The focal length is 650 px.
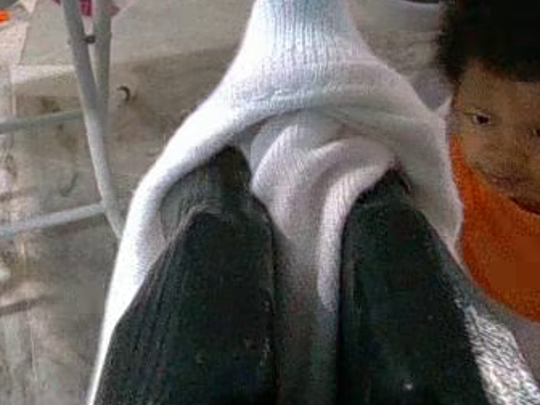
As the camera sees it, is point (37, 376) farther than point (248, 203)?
Yes

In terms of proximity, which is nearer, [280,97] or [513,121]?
[280,97]

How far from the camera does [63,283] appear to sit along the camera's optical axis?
992 mm

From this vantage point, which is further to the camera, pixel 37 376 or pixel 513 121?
pixel 37 376

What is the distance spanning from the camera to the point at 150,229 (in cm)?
8.6

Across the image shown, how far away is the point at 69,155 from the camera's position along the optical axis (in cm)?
116.7

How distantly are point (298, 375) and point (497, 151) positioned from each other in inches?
23.15

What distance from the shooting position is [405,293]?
0.067 m

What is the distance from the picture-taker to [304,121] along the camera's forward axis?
0.268 feet

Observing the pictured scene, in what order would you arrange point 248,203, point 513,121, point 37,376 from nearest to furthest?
point 248,203
point 513,121
point 37,376

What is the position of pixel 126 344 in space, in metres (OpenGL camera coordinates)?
(-0.014, -0.014, -0.065)

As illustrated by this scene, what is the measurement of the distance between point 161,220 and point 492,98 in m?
0.563

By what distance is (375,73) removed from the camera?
0.086 metres

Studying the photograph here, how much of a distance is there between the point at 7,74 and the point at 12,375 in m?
0.666

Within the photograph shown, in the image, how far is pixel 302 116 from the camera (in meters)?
0.082

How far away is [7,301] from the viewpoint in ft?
3.165

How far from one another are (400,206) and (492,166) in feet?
1.929

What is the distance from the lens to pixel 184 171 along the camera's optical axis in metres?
0.083

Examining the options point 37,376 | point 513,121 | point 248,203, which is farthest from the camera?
point 37,376

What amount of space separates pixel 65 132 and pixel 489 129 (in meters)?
0.836

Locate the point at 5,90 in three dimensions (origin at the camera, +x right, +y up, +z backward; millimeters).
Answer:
(-527, 222, -1264)

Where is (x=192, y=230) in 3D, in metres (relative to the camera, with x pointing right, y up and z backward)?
(-0.008, -0.003, -0.070)

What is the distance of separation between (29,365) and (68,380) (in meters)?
0.060
